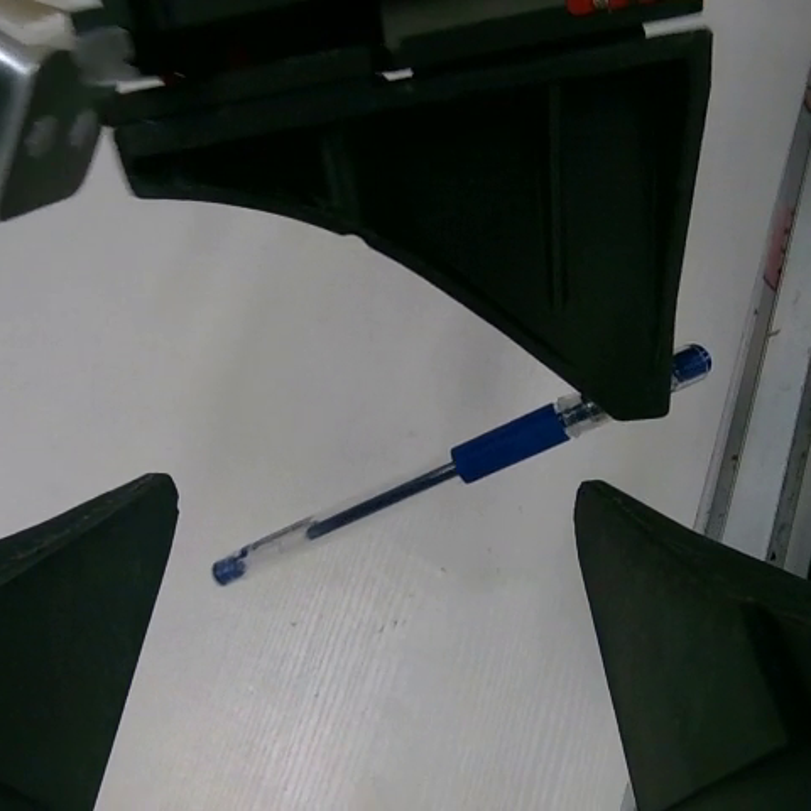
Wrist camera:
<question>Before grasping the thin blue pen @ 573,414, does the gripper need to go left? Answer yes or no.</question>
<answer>no</answer>
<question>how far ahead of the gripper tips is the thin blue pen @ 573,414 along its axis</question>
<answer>The forward distance from the fingertips along the approach axis to the thin blue pen @ 573,414 is 0.019 m.</answer>
